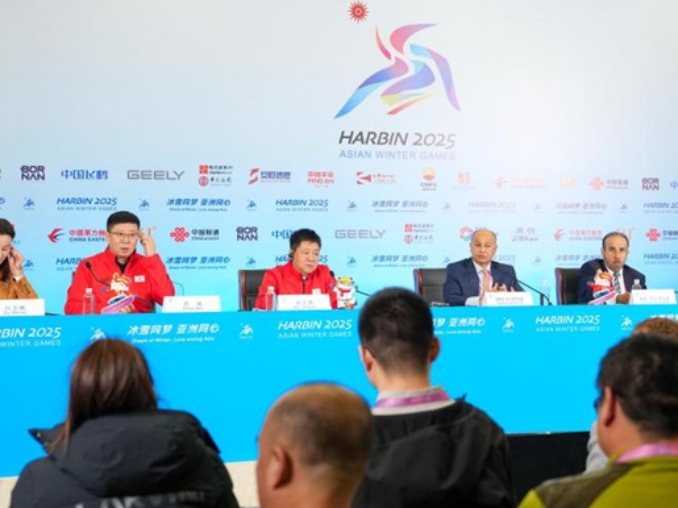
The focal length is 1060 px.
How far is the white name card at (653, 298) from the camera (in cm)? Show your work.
Edges: (629, 297), (676, 297)
True size: about 23.0 cm
Size in pixels = 676 - 629 = 47 px
Distance from the camera = focal length * true size / size in pixels = 1060 * 23.0 / 47 = 518.7 cm
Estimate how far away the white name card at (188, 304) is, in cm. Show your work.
Edges: (162, 305), (221, 304)
True size: about 25.9 cm
Size in pixels = sqrt((221 - 162)^2 + (305 - 304)^2) = 59 px
Distance from the camera = focal length * true size / size in pixels = 1060 * 25.9 / 59 = 465.3 cm
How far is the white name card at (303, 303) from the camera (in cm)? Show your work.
Edges: (275, 303), (330, 302)
True size: about 25.7 cm
Size in pixels = sqrt((330 - 275)^2 + (303 - 302)^2) = 55 px
Distance from the camera = focal length * true size / size in pixels = 1060 * 25.7 / 55 = 495.3 cm
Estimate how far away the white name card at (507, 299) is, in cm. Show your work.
Edges: (480, 300), (534, 299)
True size: about 26.1 cm
Size in pixels = sqrt((534 - 480)^2 + (300 - 299)^2) = 54 px
Distance from the camera = focal length * true size / size in pixels = 1060 * 26.1 / 54 = 512.3 cm
